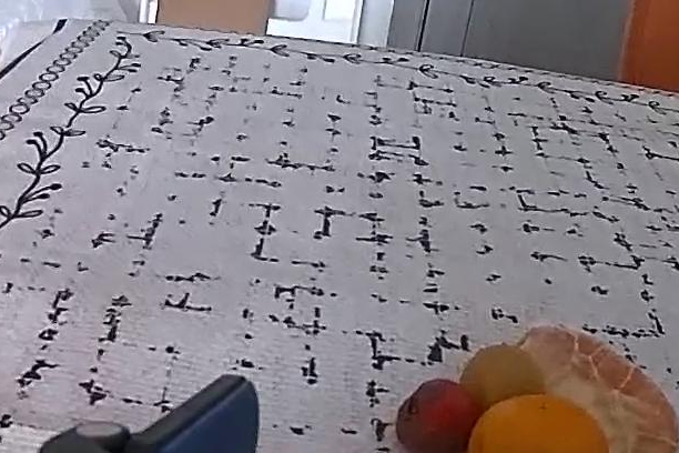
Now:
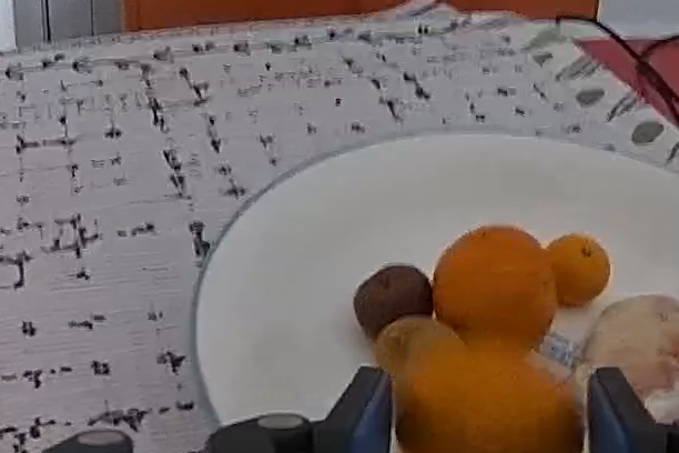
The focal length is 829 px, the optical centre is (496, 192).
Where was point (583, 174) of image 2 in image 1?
out of view
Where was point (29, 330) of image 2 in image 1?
out of view
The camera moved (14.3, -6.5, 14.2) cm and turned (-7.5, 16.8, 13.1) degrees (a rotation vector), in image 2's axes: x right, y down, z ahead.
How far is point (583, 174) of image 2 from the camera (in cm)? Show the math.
Same point in image 1: out of view, so can't triangulate
Estimated depth ~ 31.2 cm
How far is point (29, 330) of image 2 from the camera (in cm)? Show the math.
Same point in image 1: out of view, so can't triangulate
Estimated depth ~ 23.2 cm
